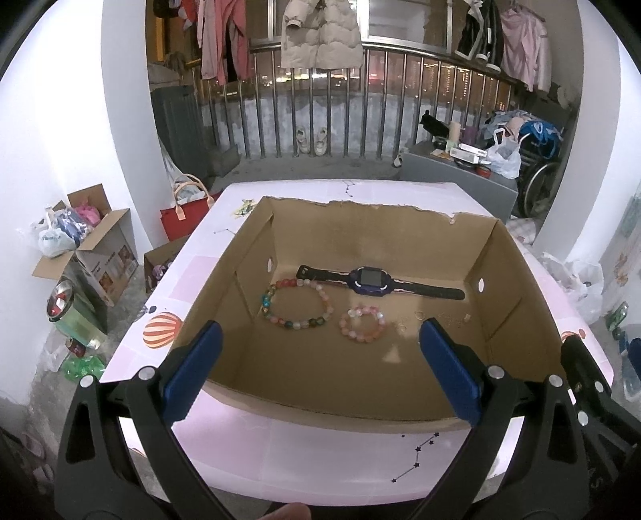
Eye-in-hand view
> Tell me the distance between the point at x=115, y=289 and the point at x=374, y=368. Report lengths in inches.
Roughly 44.8 inches
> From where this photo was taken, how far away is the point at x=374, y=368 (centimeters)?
Roughly 23.2 centimeters
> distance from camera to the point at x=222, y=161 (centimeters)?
Roughly 170.1 centimeters
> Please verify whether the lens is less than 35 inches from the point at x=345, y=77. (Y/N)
N
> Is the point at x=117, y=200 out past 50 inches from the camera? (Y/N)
N
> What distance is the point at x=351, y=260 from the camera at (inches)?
Roughly 12.6 inches
